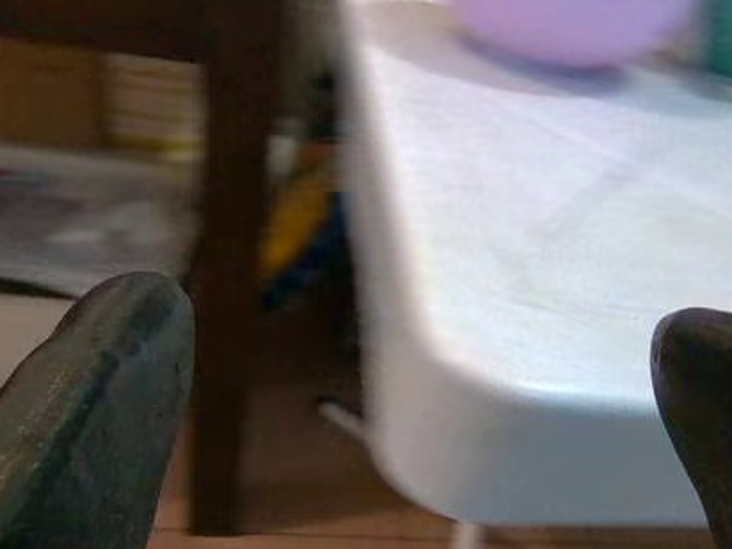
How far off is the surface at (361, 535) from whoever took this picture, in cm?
Close to 94.7 cm.

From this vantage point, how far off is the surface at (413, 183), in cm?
Estimated at 23.1 cm.

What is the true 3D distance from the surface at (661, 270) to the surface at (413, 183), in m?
~0.079 m

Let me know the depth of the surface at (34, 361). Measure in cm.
Maybe 7.5 cm.

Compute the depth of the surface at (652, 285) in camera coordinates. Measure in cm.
Roughly 19.8 cm from the viewpoint.

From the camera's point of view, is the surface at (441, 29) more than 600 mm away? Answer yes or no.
No.

